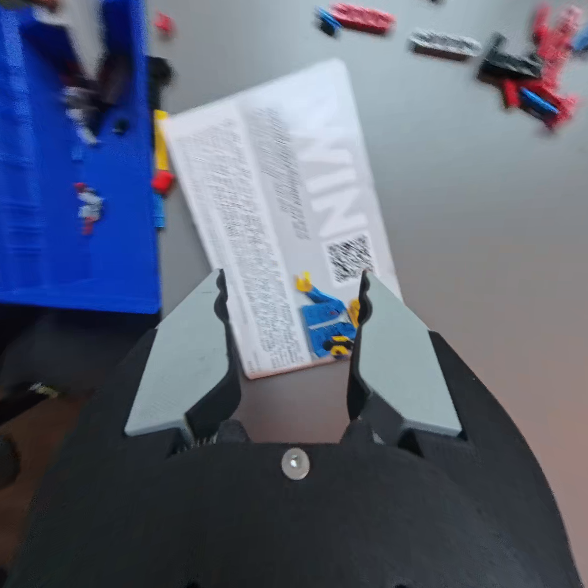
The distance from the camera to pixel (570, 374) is 17.5 centimetres.
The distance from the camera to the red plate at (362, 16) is 15.3 centimetres.
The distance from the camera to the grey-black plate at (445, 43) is 15.3 centimetres.
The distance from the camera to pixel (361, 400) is 7.1 centimetres.
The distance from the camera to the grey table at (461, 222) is 16.8 centimetres.
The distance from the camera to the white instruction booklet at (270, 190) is 17.6 centimetres.
